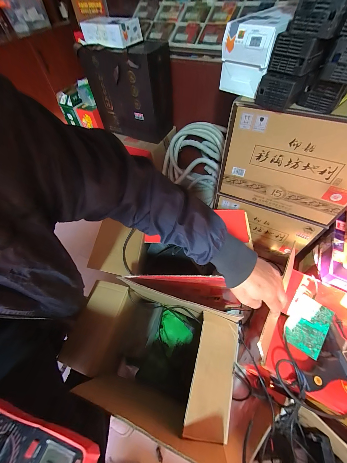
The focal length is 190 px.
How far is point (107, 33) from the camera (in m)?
0.72
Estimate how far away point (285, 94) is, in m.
0.41
